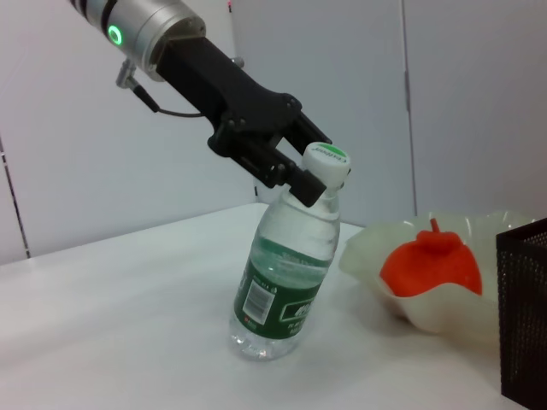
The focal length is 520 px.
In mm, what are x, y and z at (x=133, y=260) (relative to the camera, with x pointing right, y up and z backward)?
(-202, -76, -721)

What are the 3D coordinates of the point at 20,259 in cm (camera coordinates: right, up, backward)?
(-39.8, -8.2, -80.5)

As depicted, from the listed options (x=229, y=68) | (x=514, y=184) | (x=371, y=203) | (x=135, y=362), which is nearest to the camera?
(x=229, y=68)

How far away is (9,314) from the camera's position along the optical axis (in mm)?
580

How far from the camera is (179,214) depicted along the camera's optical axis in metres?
0.922

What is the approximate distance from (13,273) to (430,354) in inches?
23.22

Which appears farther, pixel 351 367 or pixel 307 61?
pixel 307 61

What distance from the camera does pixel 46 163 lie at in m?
0.805

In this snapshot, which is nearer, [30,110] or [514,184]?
[514,184]

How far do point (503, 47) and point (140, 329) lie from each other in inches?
17.34

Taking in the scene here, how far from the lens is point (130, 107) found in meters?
0.850

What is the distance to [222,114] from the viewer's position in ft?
1.167

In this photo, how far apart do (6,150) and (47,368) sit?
1.464 ft

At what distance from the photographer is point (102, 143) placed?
84.0 centimetres

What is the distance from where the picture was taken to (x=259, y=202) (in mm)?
986

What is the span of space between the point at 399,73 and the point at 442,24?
0.261ft

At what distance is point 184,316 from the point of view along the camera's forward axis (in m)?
0.520

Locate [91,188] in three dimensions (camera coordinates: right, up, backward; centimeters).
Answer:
(-30.3, 2.9, -84.3)

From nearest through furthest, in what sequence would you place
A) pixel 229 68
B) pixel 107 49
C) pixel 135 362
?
pixel 229 68, pixel 135 362, pixel 107 49

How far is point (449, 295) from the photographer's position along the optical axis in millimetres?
372

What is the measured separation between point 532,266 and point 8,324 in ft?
1.674

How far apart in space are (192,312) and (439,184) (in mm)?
314
